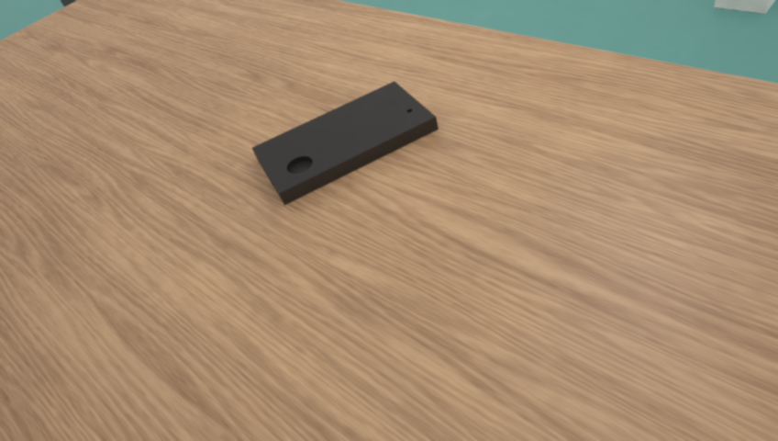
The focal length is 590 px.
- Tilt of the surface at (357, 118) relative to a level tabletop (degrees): 0 deg
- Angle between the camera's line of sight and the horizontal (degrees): 43 deg
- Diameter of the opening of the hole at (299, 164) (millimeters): 21mm
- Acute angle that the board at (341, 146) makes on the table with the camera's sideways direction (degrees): 27 deg
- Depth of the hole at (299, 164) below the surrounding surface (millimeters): 5mm
